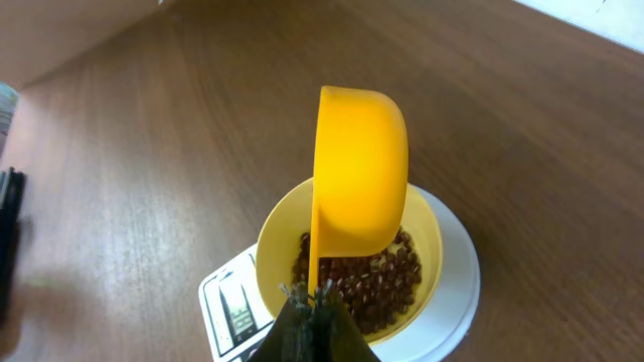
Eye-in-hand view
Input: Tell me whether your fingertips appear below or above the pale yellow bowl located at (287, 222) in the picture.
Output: below
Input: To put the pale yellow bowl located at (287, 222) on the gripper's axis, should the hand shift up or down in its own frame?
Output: down
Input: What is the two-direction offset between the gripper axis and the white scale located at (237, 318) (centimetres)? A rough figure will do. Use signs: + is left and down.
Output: [7, 14]
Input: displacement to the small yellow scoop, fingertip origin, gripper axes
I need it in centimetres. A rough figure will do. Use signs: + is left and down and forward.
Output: [-1, -3, 2]
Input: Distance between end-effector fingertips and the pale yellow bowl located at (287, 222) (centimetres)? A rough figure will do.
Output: 15
